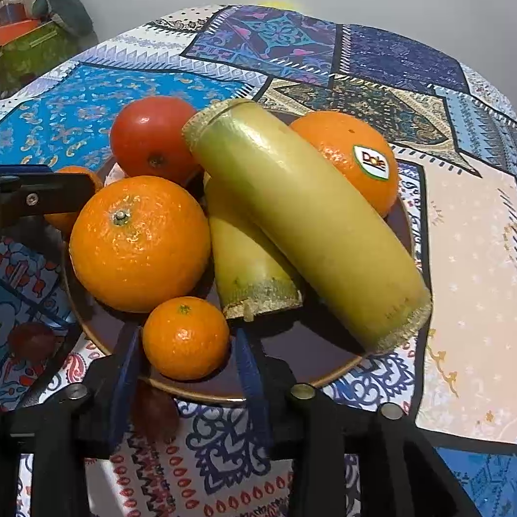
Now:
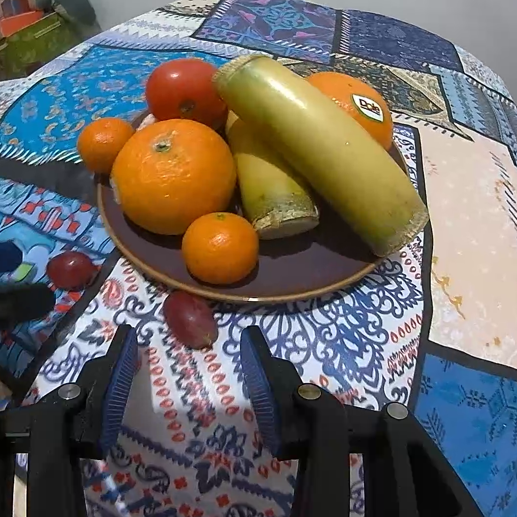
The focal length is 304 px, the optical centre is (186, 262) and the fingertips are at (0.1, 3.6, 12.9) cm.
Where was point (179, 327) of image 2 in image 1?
[141, 417]
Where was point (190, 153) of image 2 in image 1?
[152, 228]
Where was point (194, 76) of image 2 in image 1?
[166, 122]
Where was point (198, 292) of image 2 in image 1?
[161, 386]
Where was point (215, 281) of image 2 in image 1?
[179, 377]
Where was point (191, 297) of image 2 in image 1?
[153, 390]
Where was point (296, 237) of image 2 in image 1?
[275, 316]
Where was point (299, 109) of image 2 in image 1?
[284, 177]
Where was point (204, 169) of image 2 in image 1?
[168, 249]
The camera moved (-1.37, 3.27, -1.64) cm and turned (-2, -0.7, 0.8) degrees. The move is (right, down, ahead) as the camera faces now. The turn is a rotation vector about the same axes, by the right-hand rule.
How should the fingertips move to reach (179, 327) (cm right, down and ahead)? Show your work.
Same point in image 1: (141, 417)
Lens distortion: too large to triangulate
Depth by eye: about 12.7 cm
Right of the camera = (x - centre x) * depth / focal length = (179 - 186) * 12.7 / 304 = -0.3 cm
Down from the camera = (y - centre y) * depth / focal length = (327 - 262) * 12.7 / 304 = 2.7 cm
Offset = (right, down, depth) - fingertips = (-0.3, 2.7, 12.7) - (0.1, 3.6, 12.9) = (-0.4, -0.9, -0.2) cm
Between the fingers? yes
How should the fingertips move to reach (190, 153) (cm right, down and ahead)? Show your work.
Same point in image 1: (152, 228)
Lens distortion: small
Without the rotation = (152, 228) rotated by (2, 0.7, -0.8) degrees = (155, 218)
Disparity in y = 218 - 153 = 65 px
Pixels from centre = 218 - 262 = -44 px
Depth = (focal length * move down - pixels from centre * move ahead) / disparity = (304 * 3.27 - (-44) * (-1.64)) / 65 = (994.08 - 72.16) / 65 = 921.92 / 65 = 14.2 cm
Right of the camera: about 0.2 cm
Down from the camera: about -5.3 cm
Offset = (right, down, depth) - fingertips = (0.2, -5.3, 14.2) - (0.1, 3.6, 12.9) = (0.1, -8.9, 1.3) cm
Between the fingers? no
